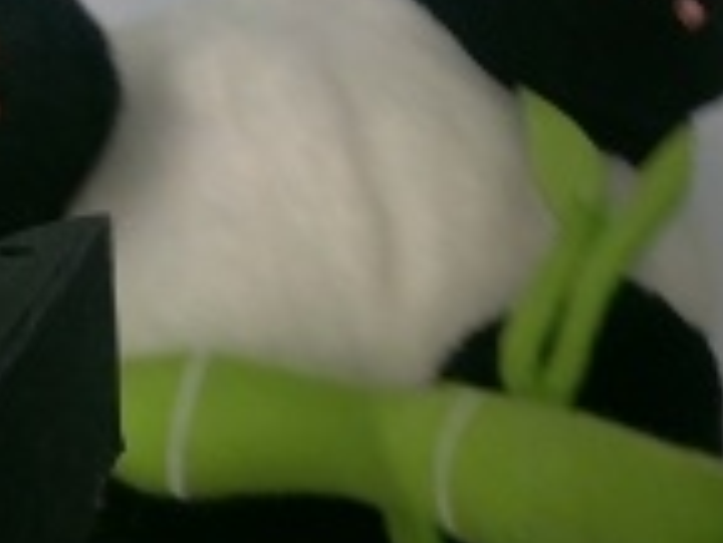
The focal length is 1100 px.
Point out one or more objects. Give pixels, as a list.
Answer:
- green bamboo stalk [449, 475]

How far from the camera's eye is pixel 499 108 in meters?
0.22

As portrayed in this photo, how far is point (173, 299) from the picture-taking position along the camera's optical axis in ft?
0.69

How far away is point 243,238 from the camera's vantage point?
21.1 cm

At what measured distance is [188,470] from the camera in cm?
18.5

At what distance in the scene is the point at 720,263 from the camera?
26.0 centimetres

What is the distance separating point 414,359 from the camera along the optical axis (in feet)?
0.69

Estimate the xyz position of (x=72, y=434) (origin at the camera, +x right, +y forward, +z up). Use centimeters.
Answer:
(-2.3, 8.7, -1.3)

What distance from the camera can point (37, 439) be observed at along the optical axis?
8.0 centimetres

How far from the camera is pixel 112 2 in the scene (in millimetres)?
276
